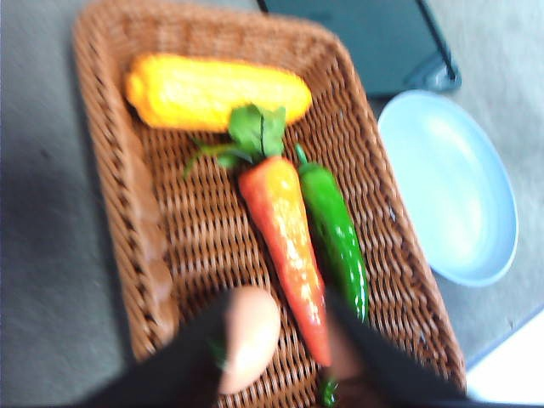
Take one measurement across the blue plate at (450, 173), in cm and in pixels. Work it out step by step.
Real size ~ 20.8 cm
Edge pixels: (420, 91), (490, 283)
Size in the image = sqrt((490 - 420)**2 + (283 - 91)**2) = 204 px
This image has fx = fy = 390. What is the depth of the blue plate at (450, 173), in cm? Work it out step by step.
Distance from the camera = focal length * real size / size in the image = 390 * 20.8 / 204 = 39.8 cm
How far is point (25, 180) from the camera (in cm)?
22.3
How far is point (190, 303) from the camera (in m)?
0.24
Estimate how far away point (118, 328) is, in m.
0.22
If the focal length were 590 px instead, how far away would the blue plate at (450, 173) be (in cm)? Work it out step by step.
Distance from the camera = focal length * real size / size in the image = 590 * 20.8 / 204 = 60.2 cm
